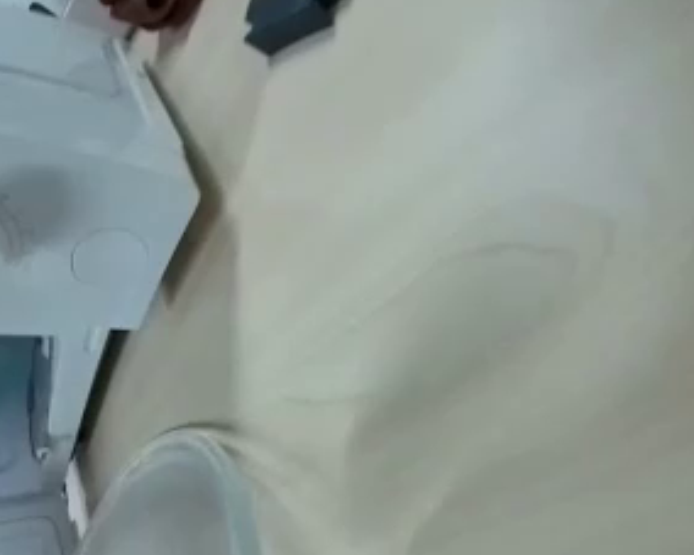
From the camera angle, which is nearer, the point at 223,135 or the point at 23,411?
the point at 223,135

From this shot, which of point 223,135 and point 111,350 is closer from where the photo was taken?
point 223,135

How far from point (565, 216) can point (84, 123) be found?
179 mm

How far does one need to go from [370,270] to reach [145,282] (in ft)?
0.406

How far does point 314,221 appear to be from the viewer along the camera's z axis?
144 mm

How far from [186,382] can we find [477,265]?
15.9 cm

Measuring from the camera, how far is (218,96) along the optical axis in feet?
0.688

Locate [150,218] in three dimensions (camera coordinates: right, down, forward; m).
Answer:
(-0.087, -0.030, 0.158)

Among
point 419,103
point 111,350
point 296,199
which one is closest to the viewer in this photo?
point 419,103

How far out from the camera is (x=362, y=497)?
0.106 meters

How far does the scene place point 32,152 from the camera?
10.9 centimetres

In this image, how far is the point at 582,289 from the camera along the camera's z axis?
0.085 m

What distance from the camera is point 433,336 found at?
0.106 m

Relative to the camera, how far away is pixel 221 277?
0.177m

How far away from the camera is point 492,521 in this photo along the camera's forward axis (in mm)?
82

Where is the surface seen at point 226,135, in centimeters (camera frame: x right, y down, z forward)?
(-6.2, -7.8, 19.6)

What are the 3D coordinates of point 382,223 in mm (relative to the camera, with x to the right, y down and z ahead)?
(12, -18, 125)

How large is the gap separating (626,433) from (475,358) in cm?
4.2

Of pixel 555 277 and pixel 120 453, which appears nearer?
pixel 555 277

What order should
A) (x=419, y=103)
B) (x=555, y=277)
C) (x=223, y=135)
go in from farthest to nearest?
(x=223, y=135)
(x=419, y=103)
(x=555, y=277)

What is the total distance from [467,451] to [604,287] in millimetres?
54

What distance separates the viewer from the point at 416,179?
120 millimetres

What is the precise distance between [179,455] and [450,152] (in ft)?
0.569
